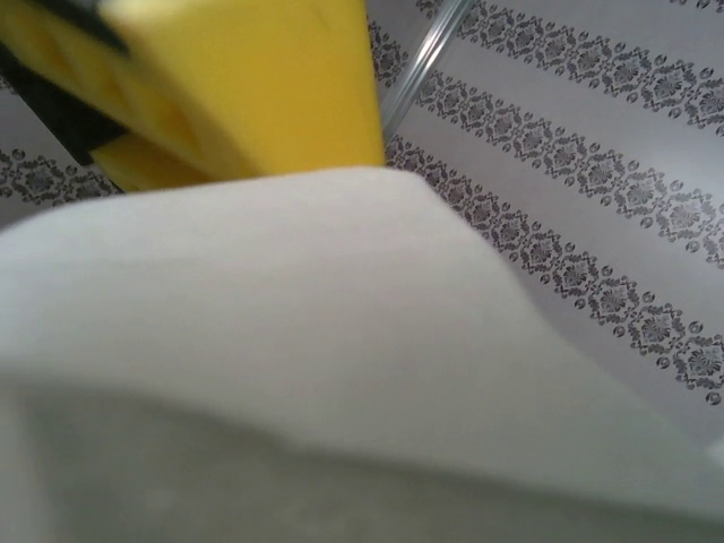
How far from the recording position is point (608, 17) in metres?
0.62

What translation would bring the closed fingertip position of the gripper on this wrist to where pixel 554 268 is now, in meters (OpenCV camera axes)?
(0.278, -0.046, 0.549)

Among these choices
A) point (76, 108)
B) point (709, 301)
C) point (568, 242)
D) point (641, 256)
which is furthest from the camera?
point (568, 242)

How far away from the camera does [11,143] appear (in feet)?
1.81

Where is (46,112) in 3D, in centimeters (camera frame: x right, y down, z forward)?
(-7.6, -3.9, 10.6)

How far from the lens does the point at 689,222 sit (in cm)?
54.8

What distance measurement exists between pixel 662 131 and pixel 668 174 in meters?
0.06

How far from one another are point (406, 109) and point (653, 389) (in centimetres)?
59.7

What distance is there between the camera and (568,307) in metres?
0.62

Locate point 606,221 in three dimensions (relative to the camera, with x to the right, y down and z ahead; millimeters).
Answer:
(337, -76, 608)

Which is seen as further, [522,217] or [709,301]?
[522,217]

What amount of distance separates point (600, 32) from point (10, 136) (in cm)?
79.9

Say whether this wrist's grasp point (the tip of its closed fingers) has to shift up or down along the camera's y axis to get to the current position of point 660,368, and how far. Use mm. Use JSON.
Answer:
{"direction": "down", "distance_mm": 78}

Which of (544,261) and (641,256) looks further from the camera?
(544,261)

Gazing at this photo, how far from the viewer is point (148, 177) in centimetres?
9.8

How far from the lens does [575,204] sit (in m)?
0.64

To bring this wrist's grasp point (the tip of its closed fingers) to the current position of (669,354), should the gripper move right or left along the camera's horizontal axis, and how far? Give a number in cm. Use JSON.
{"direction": "right", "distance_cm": 37.6}

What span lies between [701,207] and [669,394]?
0.23 meters

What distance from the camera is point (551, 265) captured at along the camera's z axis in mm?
645

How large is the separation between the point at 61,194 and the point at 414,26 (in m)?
0.64

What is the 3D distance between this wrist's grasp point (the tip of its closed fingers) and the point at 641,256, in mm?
607

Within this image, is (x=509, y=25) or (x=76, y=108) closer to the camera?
(x=76, y=108)

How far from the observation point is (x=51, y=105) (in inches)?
4.07

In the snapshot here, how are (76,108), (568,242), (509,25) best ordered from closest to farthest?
1. (76,108)
2. (568,242)
3. (509,25)

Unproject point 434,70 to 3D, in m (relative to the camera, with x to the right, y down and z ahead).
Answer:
(0.132, -0.373, 0.803)

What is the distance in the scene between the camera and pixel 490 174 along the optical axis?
72.8 centimetres

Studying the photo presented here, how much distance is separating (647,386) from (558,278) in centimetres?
17.6
